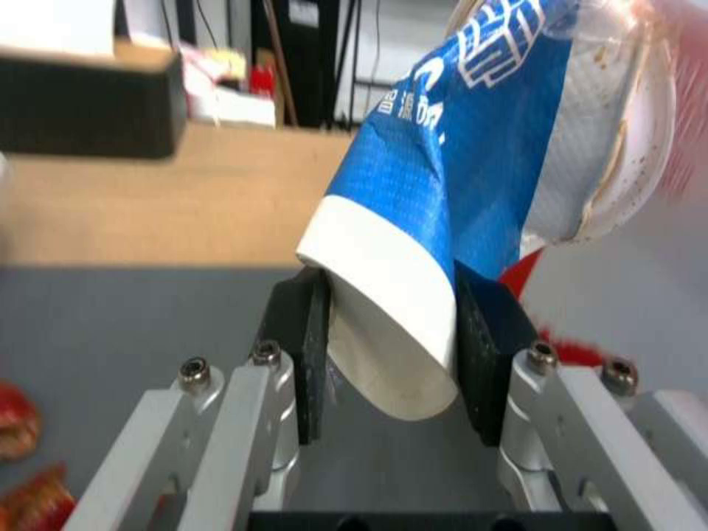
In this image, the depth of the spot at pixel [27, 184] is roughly 13 in.
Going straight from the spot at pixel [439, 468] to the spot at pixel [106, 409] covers 8 in.
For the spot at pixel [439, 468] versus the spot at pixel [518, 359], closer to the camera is the spot at pixel [518, 359].
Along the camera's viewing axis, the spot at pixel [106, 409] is 8 in out.
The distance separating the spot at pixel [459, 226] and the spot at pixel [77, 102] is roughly 16 in.
